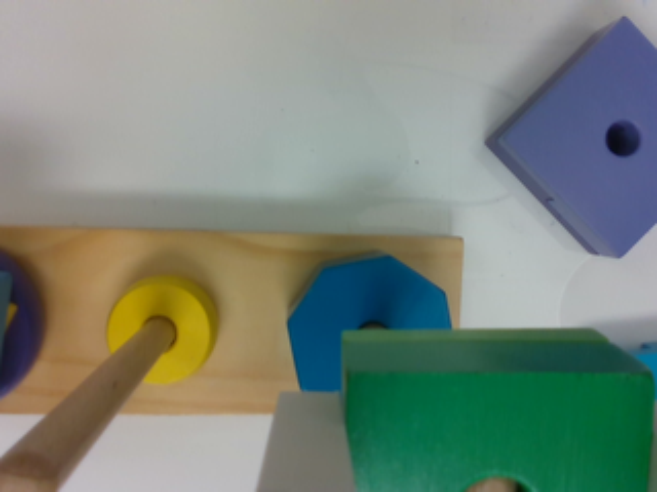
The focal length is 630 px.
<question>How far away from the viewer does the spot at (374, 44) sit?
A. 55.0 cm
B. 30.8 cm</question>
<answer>B</answer>
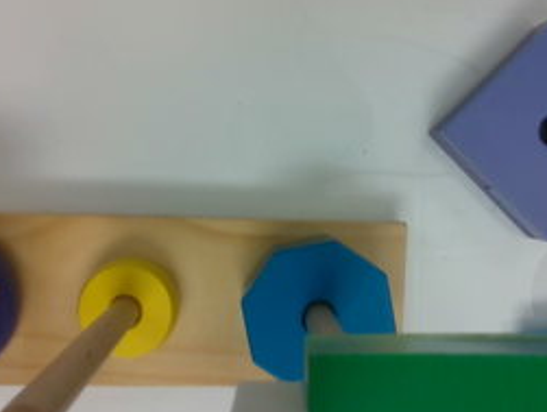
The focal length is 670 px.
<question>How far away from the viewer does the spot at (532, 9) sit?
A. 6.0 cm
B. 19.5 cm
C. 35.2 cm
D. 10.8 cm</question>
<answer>C</answer>
